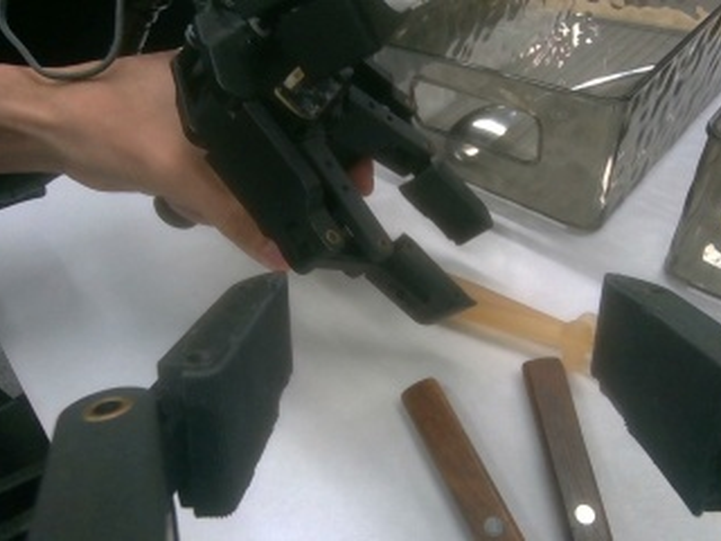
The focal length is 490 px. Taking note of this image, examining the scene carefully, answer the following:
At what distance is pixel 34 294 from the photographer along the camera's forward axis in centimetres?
29.8

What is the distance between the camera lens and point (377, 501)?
0.587 ft

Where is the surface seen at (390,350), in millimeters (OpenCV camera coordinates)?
(14, 36, 223)

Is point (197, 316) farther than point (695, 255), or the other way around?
point (197, 316)

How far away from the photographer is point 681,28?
374 millimetres

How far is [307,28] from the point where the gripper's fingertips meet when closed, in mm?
87

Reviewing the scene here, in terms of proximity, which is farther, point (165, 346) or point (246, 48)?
point (165, 346)

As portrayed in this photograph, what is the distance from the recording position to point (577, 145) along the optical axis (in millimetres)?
215

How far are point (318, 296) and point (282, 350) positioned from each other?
0.521ft

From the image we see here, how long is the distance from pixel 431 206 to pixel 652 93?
113 millimetres

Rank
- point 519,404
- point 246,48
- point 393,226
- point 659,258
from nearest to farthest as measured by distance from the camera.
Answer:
point 246,48 < point 519,404 < point 659,258 < point 393,226

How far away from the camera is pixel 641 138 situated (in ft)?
0.751

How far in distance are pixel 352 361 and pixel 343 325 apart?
2.1 cm

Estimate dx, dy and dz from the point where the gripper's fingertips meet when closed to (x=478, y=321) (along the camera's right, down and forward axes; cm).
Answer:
(3.5, 1.6, 10.3)

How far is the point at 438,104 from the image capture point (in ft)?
0.909

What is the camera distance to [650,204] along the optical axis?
0.254m

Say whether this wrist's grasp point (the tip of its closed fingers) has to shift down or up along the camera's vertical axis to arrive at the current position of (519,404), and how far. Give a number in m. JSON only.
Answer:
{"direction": "down", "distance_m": 0.047}

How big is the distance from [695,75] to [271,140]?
0.237 m

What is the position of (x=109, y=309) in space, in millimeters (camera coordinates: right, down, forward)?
(-136, 21, 276)

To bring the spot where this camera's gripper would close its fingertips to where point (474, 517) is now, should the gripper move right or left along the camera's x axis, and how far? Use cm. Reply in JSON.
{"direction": "right", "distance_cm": 2.0}

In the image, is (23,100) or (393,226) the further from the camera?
(393,226)

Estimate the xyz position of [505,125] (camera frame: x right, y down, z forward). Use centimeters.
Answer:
(8.2, -8.2, 26.9)

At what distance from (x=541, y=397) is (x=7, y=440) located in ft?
1.177

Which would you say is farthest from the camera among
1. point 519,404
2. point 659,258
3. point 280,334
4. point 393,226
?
point 393,226

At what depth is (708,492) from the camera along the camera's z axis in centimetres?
6.7

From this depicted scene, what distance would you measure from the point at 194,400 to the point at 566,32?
44.7cm

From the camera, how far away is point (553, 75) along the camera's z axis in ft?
1.183
